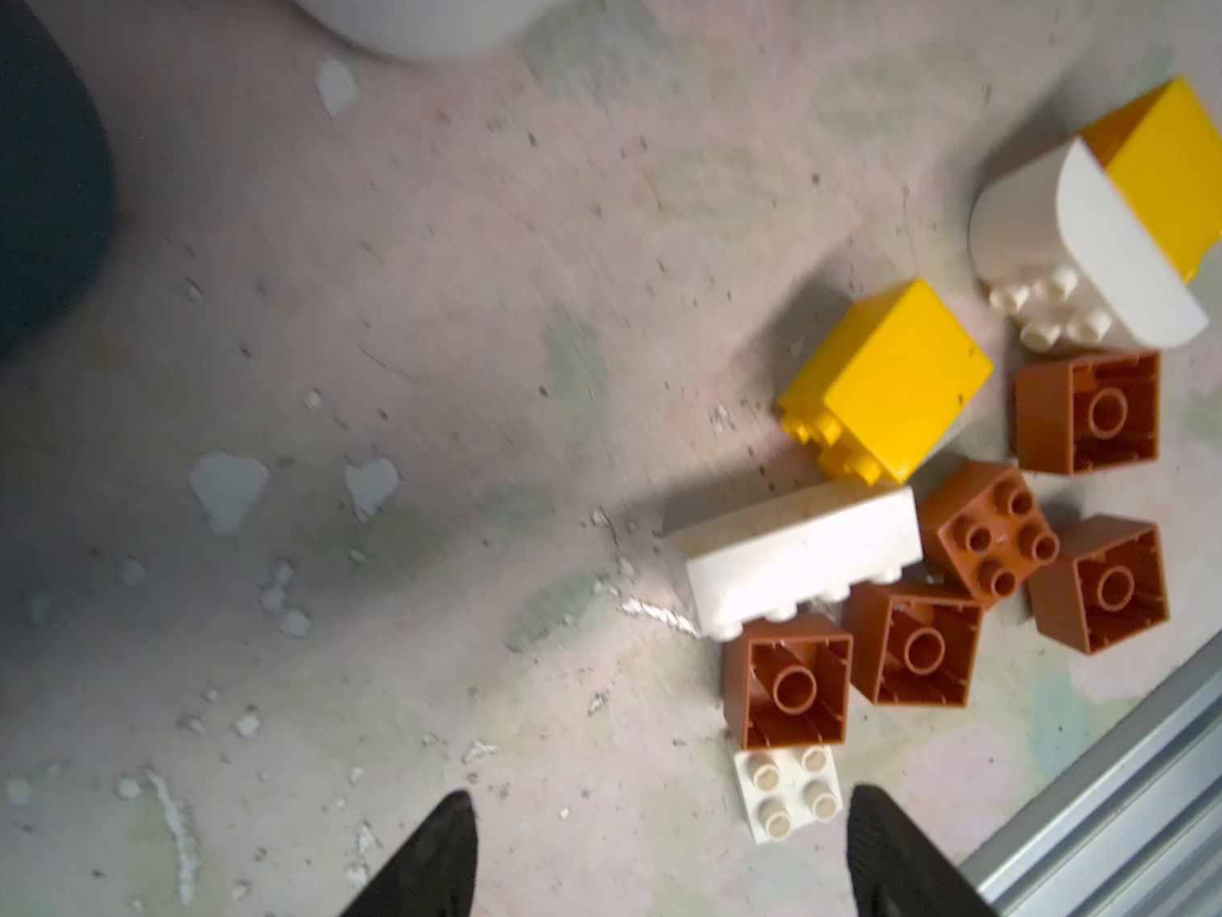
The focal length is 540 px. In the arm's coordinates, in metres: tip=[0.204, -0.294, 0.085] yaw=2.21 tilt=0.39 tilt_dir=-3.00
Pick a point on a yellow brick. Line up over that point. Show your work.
Yellow brick: pixel (885, 381)
Where the gripper would land: (608, 637)
Error right in the image ≈ 0.068 m
Error up in the image ≈ 0.071 m
Image right, in the arm's axes = (cos(yaw), sin(yaw)) = (cos(2.21), sin(2.21)) = (-0.597, 0.803)
Image up, in the arm's axes = (-sin(yaw), cos(yaw)) = (-0.803, -0.597)
Move = error right × image right + error up × image up = 0.068 × (-0.597, 0.803) + 0.071 × (-0.803, -0.597) = (-0.098, 0.012) m
New position = tip + move = (0.204, -0.294) + (-0.098, 0.012) = (0.106, -0.282) m
Distance to move = √((-0.098)² + 0.012²) = 0.099 m
Lined up before moving (within 0.02 m)? 0.099 ≥ 0.02, so no
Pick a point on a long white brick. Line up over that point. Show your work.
Long white brick: pixel (799, 556)
Where the gripper would land: (608, 637)
Error right in the image ≈ 0.047 m
Error up in the image ≈ 0.030 m
Image right, in the arm's axes = (cos(yaw), sin(yaw)) = (cos(2.21), sin(2.21)) = (-0.597, 0.803)
Image up, in the arm's axes = (-sin(yaw), cos(yaw)) = (-0.803, -0.597)
Move = error right × image right + error up × image up = 0.047 × (-0.597, 0.803) + 0.030 × (-0.803, -0.597) = (-0.052, 0.020) m
New position = tip + move = (0.204, -0.294) + (-0.052, 0.020) = (0.152, -0.274) m
Distance to move = √((-0.052)² + 0.020²) = 0.056 m
Lined up before moving (within 0.02 m)? 0.056 ≥ 0.02, so no
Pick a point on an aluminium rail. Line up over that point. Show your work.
Aluminium rail: pixel (1218, 816)
Where the gripper would land: (608, 637)
Error right in the image ≈ 0.250 m
Error up in the image ≈ -0.088 m
Image right, in the arm's axes = (cos(yaw), sin(yaw)) = (cos(2.21), sin(2.21)) = (-0.597, 0.803)
Image up, in the arm's axes = (-sin(yaw), cos(yaw)) = (-0.803, -0.597)
Move = error right × image right + error up × image up = 0.250 × (-0.597, 0.803) + (-0.088) × (-0.803, -0.597) = (-0.079, 0.253) m
New position = tip + move = (0.204, -0.294) + (-0.079, 0.253) = (0.125, -0.041) m
Distance to move = √((-0.079)² + 0.253²) = 0.265 m
Lined up before moving (within 0.02 m)? 0.265 ≥ 0.02, so no
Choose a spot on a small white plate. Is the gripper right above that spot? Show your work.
Small white plate: pixel (785, 796)
Where the gripper would land: (608, 637)
Error right in the image ≈ 0.055 m
Error up in the image ≈ -0.050 m
Image right, in the arm's axes = (cos(yaw), sin(yaw)) = (cos(2.21), sin(2.21)) = (-0.597, 0.803)
Image up, in the arm's axes = (-sin(yaw), cos(yaw)) = (-0.803, -0.597)
Move = error right × image right + error up × image up = 0.055 × (-0.597, 0.803) + (-0.050) × (-0.803, -0.597) = (0.007, 0.074) m
New position = tip + move = (0.204, -0.294) + (0.007, 0.074) = (0.211, -0.220) m
Distance to move = √(0.007² + 0.074²) = 0.074 m
Lined up (within 0.02 m)? 0.074 ≥ 0.02, so no
